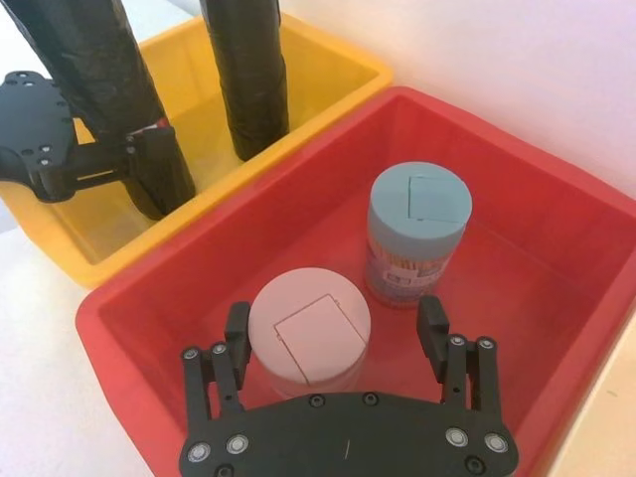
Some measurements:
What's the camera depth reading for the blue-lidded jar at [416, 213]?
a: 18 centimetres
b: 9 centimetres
a
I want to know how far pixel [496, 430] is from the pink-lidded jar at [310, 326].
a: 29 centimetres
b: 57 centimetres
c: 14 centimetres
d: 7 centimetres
d
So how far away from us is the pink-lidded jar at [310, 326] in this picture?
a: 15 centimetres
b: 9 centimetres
a
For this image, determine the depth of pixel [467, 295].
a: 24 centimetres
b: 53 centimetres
a
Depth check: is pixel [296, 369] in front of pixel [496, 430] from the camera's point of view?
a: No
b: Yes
a
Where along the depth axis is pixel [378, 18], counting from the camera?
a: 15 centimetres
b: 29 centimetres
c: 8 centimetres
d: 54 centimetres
b
